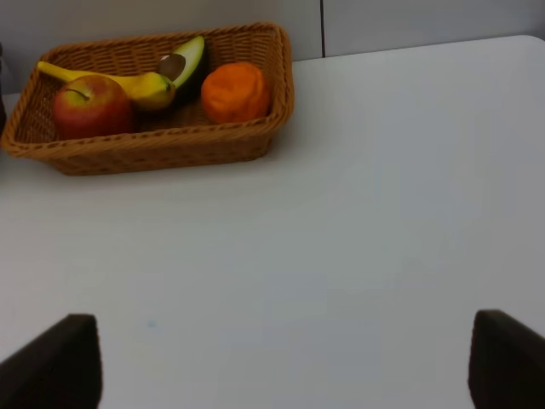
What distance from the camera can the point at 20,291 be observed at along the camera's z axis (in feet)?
1.527

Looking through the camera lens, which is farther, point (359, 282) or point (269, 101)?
point (269, 101)

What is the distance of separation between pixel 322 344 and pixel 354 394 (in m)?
0.045

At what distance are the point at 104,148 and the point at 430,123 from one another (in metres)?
0.338

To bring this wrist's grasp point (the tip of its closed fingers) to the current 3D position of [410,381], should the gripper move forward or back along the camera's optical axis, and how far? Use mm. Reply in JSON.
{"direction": "forward", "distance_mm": 250}

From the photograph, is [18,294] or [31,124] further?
[31,124]

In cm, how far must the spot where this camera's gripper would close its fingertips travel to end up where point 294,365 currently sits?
28.2

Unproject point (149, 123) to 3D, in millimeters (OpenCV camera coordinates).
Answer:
(-139, -95, 584)

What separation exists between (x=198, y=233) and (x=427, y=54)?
37.1cm

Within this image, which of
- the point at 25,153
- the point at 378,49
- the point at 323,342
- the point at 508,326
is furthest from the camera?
the point at 378,49

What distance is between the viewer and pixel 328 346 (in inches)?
15.54

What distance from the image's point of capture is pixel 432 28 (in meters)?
0.638

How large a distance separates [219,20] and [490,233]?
392mm

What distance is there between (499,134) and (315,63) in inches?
9.58

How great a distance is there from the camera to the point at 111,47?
1.999 ft

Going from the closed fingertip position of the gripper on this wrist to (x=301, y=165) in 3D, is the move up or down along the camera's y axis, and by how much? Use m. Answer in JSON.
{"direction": "up", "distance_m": 0.075}

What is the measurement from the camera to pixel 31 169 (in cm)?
57.8

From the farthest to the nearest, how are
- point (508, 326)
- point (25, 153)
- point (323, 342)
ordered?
point (25, 153) > point (323, 342) > point (508, 326)

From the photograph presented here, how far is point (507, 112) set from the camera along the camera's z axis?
0.552 meters

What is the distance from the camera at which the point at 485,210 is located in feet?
1.530

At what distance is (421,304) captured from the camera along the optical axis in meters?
0.410

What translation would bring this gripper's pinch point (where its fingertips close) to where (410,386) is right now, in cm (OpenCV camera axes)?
(9.4, 9.6, 24.8)

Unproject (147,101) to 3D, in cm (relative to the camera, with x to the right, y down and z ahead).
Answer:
(-13.1, -11.2, 54.4)

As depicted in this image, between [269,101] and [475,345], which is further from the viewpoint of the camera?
[269,101]

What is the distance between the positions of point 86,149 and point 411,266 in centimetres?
31.6

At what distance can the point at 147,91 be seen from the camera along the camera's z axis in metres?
0.538

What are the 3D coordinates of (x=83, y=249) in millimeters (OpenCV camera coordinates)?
(-178, 39, 490)
